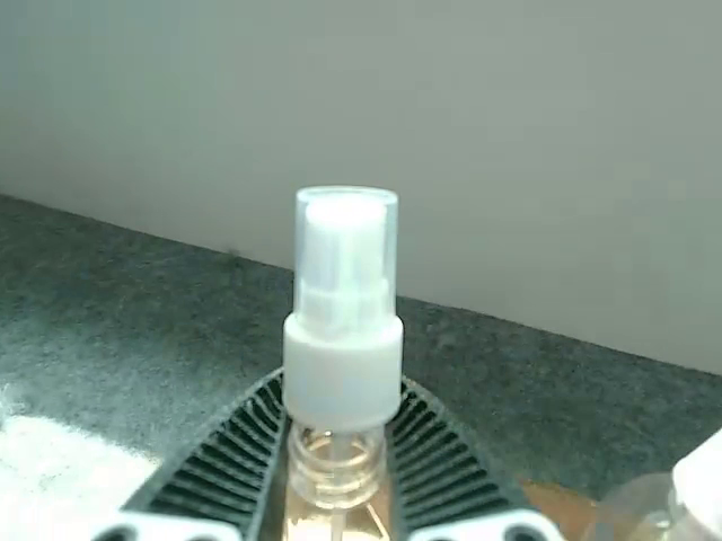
### What distance separates point <402, 222> from the camera?
Approximately 11.7 inches

### What distance separates point <1, 309> from the camera?
Approximately 11.7 inches

### What distance separates point <12, 148> from the camera?
Approximately 14.6 inches

### What distance separates point <151, 33> from the camera?
Approximately 11.1 inches

### What distance separates point <575, 448> from the camera?
Approximately 9.6 inches

